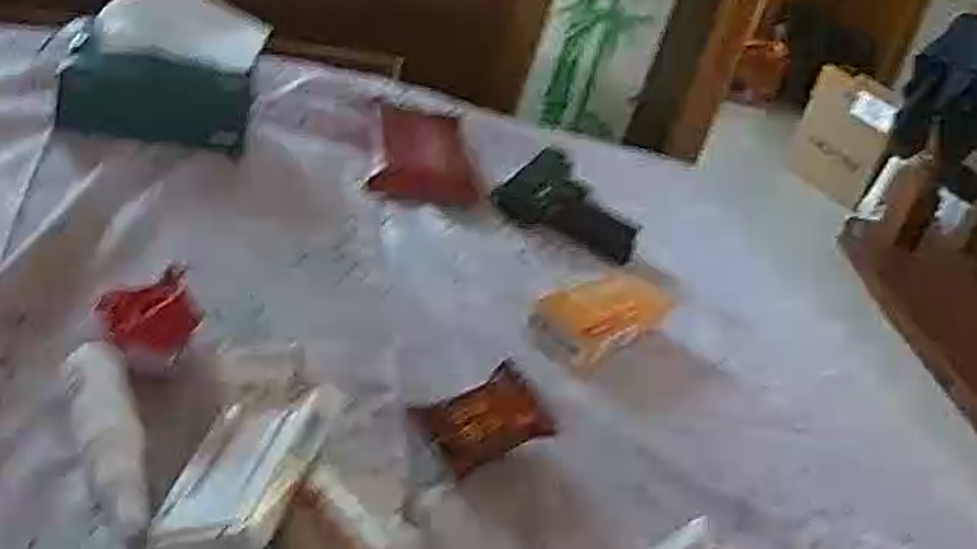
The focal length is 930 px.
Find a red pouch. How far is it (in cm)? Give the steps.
Position in the image: (428, 162)
Edges: (381, 149), (473, 164)
Apparent span = sqrt((473 - 381)**2 + (164 - 149)**2) = 93 px
Actual span ~ 7.3 cm
Depth = focal length * actual span / apparent span = 930 * 7.3 / 93 = 73.0 cm
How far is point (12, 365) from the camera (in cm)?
42.0
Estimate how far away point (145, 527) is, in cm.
35.3
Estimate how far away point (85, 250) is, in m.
0.51
